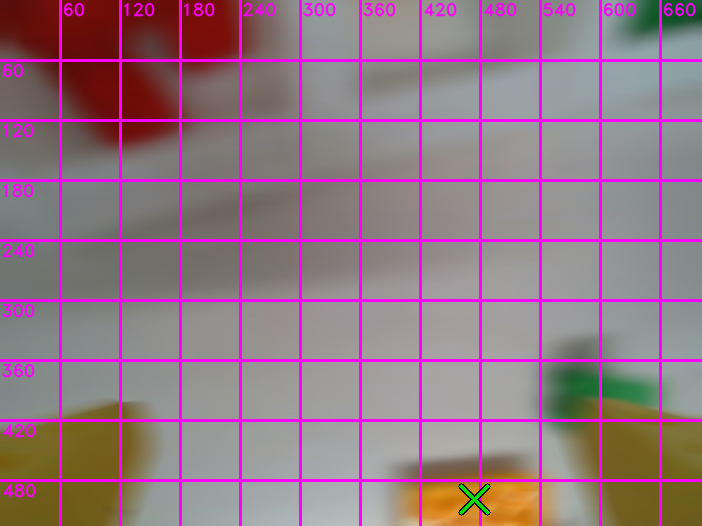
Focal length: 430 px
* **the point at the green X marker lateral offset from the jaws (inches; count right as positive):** +2.1
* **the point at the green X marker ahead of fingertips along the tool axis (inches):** 2.3
